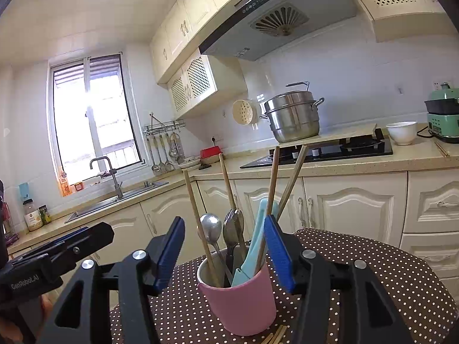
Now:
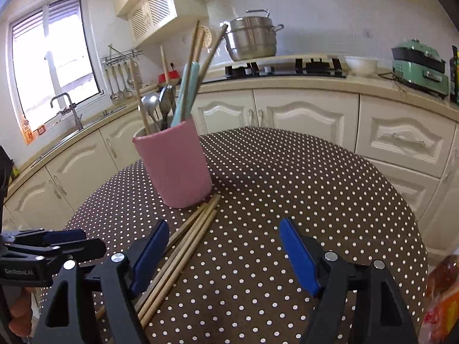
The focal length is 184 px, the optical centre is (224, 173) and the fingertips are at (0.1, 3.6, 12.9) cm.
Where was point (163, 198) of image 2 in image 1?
[223, 323]
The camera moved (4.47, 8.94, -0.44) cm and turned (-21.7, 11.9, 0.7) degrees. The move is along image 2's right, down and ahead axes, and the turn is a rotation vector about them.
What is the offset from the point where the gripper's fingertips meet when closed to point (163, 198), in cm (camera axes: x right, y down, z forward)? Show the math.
In image 1: (223, 323)
Lens distortion: too large to triangulate
Depth: about 24.7 cm
Right of the camera: about -8.7 cm
Down from the camera: about 3.5 cm
Offset = (right, down, depth) - fingertips = (-8.7, 3.5, 24.7) - (0.1, 3.6, 12.9) = (-8.8, -0.1, 11.8) cm
Between the fingers? no
